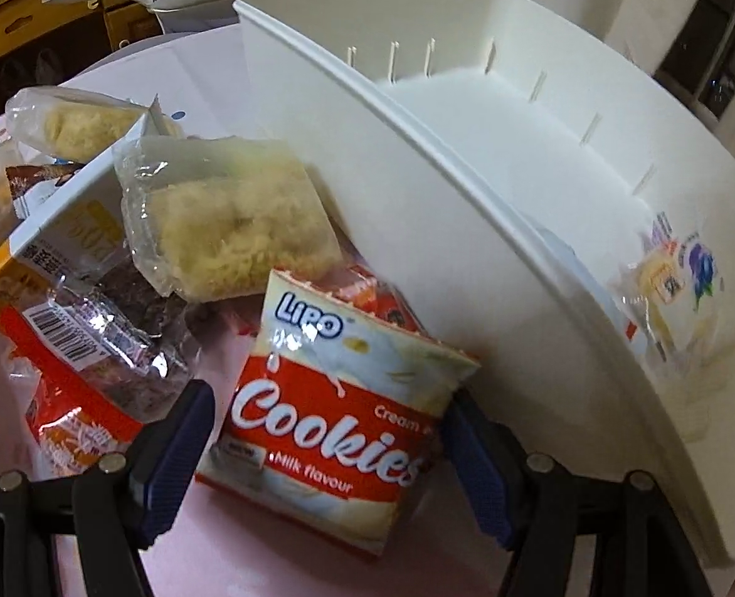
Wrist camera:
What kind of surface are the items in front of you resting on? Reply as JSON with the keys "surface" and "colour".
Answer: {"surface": "tabletop", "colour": "pale pink"}
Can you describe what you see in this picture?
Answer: My two black gripper fingers are on either side of a snack packet, with other wrapped snacks to the left and a large white plastic container to the right.
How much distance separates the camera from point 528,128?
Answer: 26.4 centimetres.
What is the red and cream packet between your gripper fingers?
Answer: A packet of Lipo cookies
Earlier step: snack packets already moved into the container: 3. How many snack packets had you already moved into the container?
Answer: 3 packets
